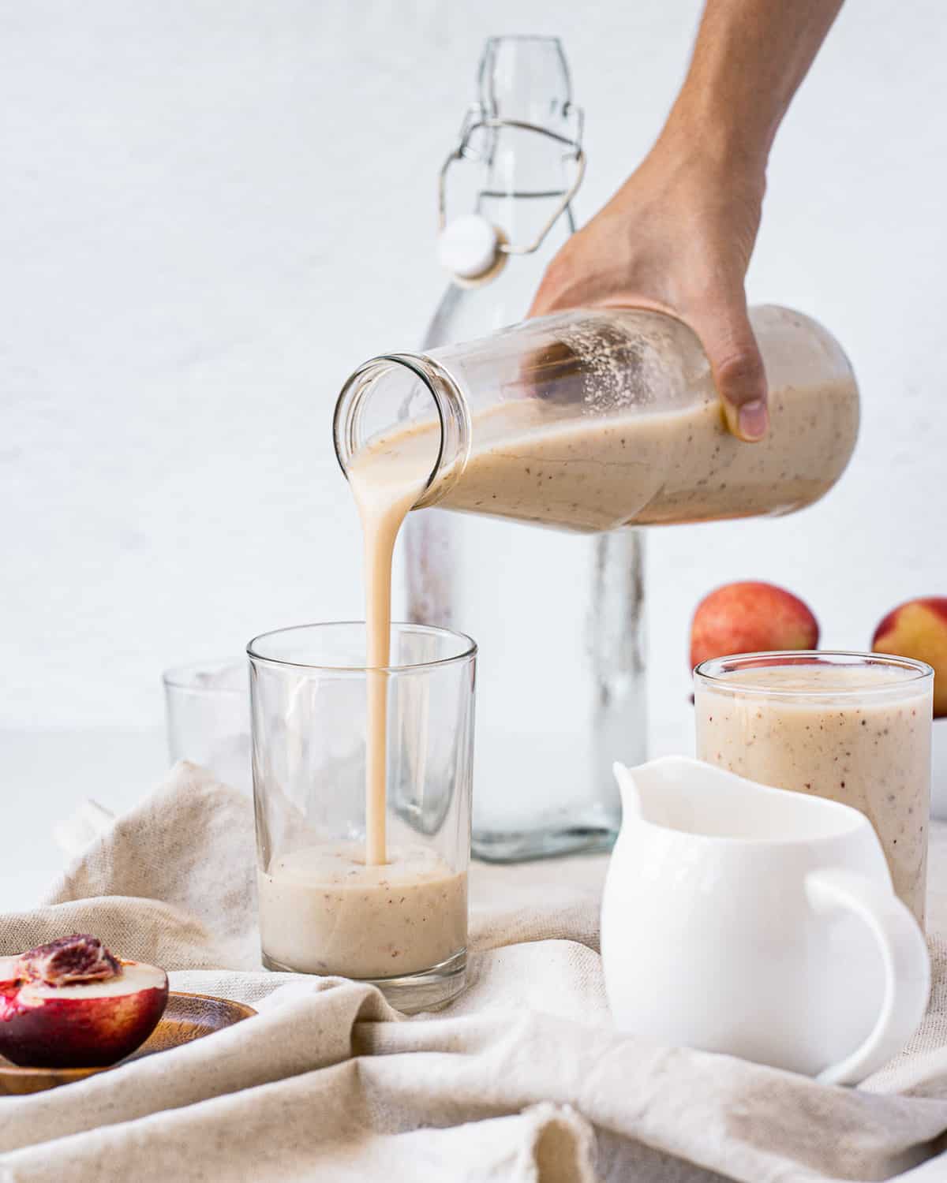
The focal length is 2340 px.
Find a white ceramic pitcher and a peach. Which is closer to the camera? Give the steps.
White ceramic pitcher: at (757, 925), depth ≈ 64.2 cm
Peach: at (750, 622), depth ≈ 100.5 cm
Comparison: 64.2 < 100.5
Answer: white ceramic pitcher
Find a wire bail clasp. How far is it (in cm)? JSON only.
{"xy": [473, 229], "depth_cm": 91.1}
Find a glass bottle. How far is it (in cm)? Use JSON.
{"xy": [469, 557], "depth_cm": 93.1}
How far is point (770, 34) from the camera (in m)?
0.888
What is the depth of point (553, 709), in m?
0.940
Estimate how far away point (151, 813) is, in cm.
84.2
